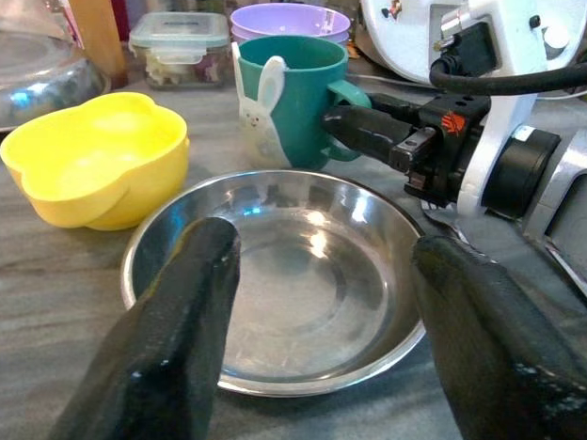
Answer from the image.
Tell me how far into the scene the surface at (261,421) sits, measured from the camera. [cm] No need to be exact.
~17 cm
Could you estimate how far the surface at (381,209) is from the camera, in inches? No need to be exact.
~10 in
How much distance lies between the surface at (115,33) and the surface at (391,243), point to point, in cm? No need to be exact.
~41 cm
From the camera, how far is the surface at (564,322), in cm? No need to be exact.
~22 cm
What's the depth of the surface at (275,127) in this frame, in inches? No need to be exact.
~10 in
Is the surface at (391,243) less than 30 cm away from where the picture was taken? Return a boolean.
true
